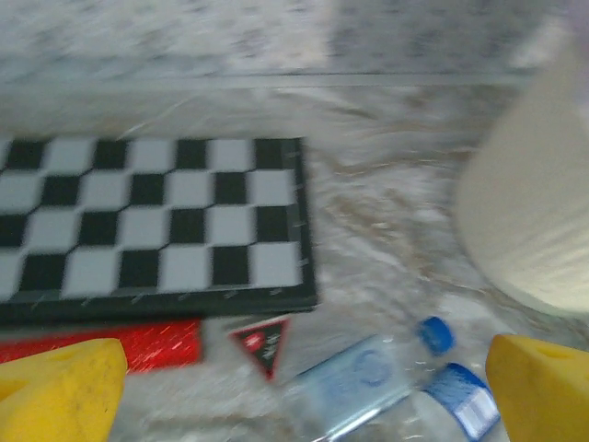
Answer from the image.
How far must you still advance to be level with the red strip at (152,343)? Measure in inches. Leave out the unit.
=> 6.1
How far are the tips of the gripper jaws from the chessboard at (156,221)? Measure in inches. Leave out the unit.
=> 11.0
teleop check: sideways distance from claw to the red strip at (152,343)? Measure in inches. Leave out the unit. Positive means right.
=> -4.9
